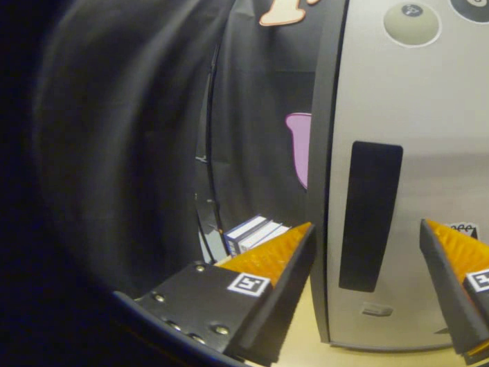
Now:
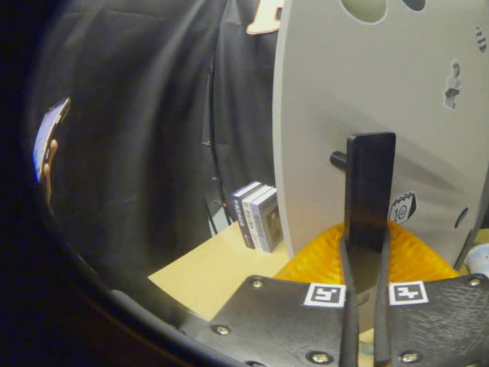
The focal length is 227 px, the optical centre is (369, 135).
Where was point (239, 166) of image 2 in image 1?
[240, 190]
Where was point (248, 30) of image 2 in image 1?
[261, 21]
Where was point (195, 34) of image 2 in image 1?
[197, 24]
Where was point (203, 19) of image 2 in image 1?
[209, 7]
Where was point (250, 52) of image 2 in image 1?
[262, 49]
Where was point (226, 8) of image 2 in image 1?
out of view
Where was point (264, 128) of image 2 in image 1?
[274, 145]
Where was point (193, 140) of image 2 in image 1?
[185, 153]
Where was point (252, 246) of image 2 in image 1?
hidden
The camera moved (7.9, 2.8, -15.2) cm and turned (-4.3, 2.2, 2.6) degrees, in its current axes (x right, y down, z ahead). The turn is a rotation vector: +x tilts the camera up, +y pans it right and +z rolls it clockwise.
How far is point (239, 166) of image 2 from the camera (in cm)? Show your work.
In image 1: (240, 190)
Lens distortion: too large to triangulate
Depth by eye ≈ 74.6 cm
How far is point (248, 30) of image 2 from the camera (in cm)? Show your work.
In image 1: (261, 21)
Lens distortion: too large to triangulate
Depth by eye ≈ 65.5 cm
